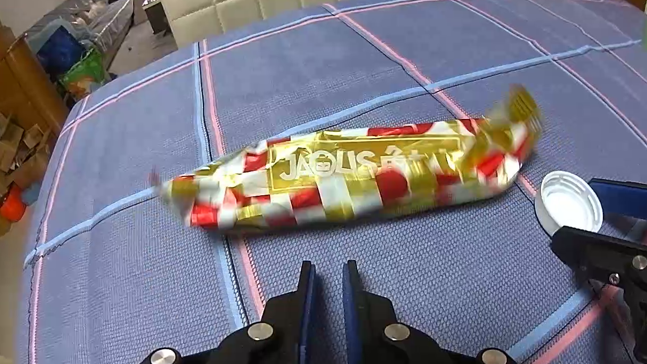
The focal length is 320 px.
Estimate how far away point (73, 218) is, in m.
0.17
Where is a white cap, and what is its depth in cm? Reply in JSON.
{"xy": [565, 199], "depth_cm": 13.1}
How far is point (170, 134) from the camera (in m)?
0.20
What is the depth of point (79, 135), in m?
0.23
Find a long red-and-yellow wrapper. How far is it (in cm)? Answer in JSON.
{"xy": [348, 173], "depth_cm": 13.0}
